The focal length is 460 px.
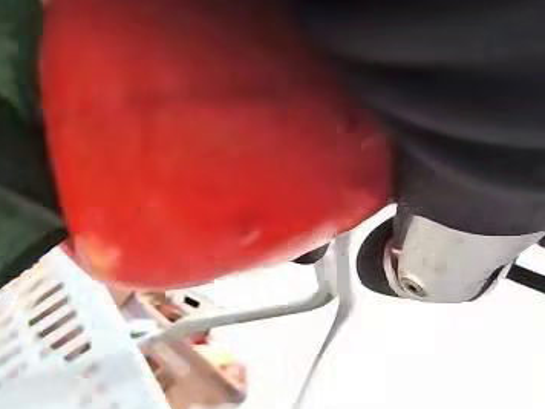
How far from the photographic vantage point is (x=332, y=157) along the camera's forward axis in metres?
0.108

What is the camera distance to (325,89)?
10.9 centimetres

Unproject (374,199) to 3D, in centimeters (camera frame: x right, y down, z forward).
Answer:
(2.3, -0.1, 11.4)

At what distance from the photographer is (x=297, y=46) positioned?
0.113 metres

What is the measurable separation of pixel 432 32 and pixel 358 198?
0.046 meters

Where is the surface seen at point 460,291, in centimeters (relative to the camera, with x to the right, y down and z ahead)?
(5.9, 2.8, 15.6)

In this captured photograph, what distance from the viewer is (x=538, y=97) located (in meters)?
0.075

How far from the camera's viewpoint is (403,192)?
0.388 feet

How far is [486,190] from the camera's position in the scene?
0.319 feet

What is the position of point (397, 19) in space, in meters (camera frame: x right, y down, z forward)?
(0.018, -0.027, 0.074)

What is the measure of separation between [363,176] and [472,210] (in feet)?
0.081

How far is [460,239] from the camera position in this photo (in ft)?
0.413

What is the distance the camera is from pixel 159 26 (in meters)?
0.109

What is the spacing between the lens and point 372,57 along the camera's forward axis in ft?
0.266

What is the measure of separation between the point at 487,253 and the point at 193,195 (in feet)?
0.250

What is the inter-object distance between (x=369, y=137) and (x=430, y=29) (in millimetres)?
39

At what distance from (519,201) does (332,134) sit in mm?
39

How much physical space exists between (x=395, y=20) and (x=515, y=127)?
0.025 metres
